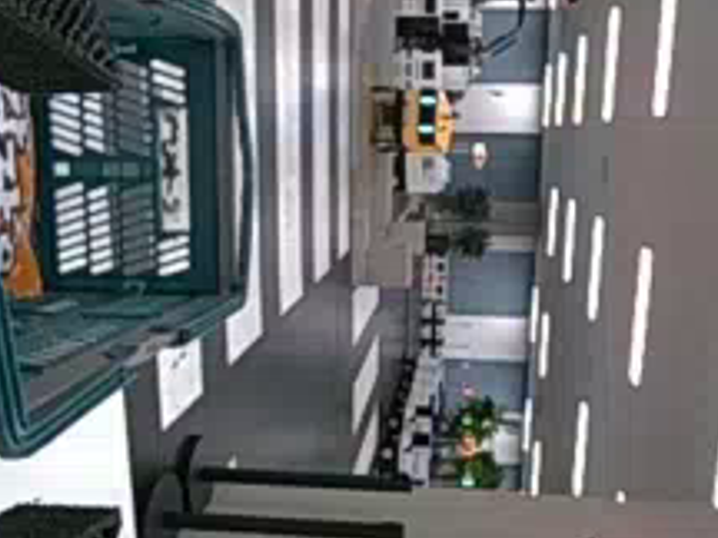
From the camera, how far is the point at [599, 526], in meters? About 2.852 m
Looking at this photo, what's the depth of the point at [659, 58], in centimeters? About 612.8 cm
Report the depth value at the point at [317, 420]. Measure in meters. About 5.362 m
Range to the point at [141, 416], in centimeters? About 243.8 cm
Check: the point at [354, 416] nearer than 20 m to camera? Yes
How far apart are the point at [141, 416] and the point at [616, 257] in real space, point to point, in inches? About 245.0 in
